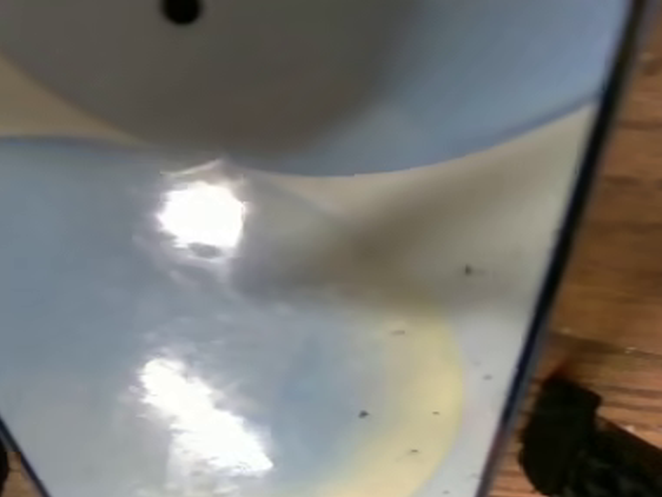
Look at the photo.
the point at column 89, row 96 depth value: 5.4 centimeters
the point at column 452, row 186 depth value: 6.7 centimeters
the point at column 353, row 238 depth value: 6.9 centimeters
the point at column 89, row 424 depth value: 8.5 centimeters
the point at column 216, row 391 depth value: 8.3 centimeters
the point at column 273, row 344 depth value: 7.9 centimeters
